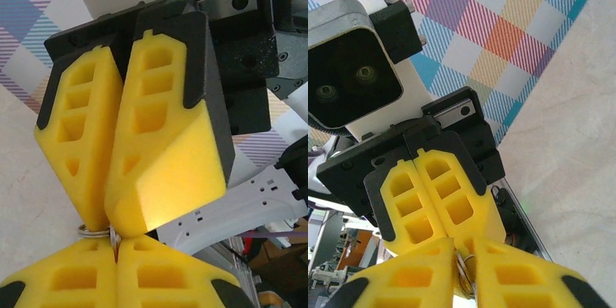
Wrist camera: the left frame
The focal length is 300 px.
What distance lies between the key located at (112,238) and the tips of the gripper? In cm, please. Answer in JSON.
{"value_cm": 1.3}
